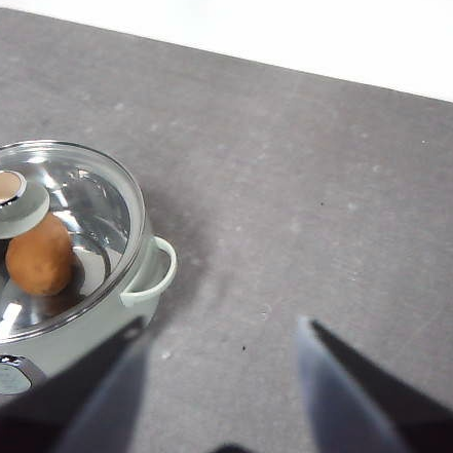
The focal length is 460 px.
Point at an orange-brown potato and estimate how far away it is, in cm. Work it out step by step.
Location: (39, 255)
Endpoints: (14, 281), (70, 240)
Apparent size = sqrt((70 - 14)^2 + (281 - 240)^2) = 69 px
True size ≈ 6.8 cm
Depth = focal length * true size / apparent size = 460 * 6.8 / 69 = 45.3 cm
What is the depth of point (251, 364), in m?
0.501
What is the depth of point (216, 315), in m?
0.536
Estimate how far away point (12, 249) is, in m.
0.467
